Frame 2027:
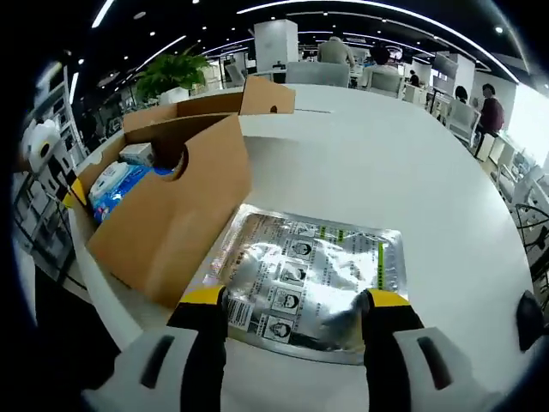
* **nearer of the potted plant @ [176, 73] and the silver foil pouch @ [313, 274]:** the silver foil pouch
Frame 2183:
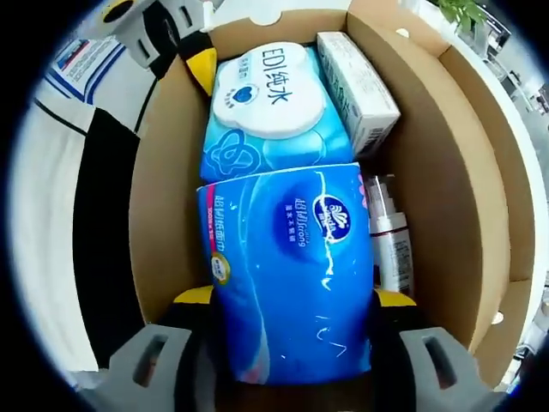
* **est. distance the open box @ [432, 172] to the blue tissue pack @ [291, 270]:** 9.3cm
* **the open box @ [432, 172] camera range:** 7.5cm
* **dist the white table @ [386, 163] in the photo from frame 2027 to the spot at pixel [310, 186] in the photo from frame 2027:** 13.6cm
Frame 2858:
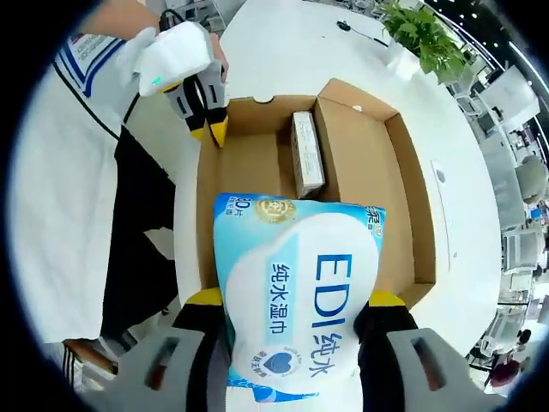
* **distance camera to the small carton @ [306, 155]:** 22.6cm
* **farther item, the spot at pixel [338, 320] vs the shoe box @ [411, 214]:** the shoe box @ [411, 214]
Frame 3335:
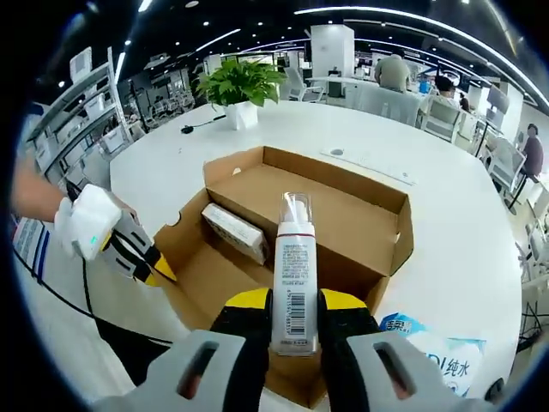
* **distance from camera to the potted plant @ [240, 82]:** 55.5cm
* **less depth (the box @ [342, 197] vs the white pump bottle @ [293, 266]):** the white pump bottle
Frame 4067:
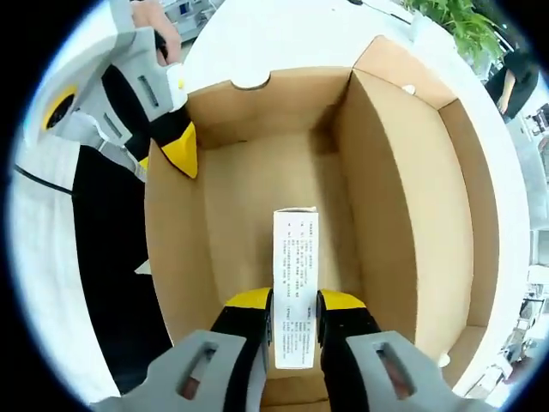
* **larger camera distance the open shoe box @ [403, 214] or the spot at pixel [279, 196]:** the spot at pixel [279, 196]
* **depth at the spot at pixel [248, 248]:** 16.9cm
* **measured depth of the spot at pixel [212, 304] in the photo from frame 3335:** 23.2cm
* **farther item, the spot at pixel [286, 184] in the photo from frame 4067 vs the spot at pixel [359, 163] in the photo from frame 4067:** the spot at pixel [286, 184] in the photo from frame 4067
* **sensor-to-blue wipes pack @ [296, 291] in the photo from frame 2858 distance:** 7.0cm
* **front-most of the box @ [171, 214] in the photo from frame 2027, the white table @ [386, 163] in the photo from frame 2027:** the box
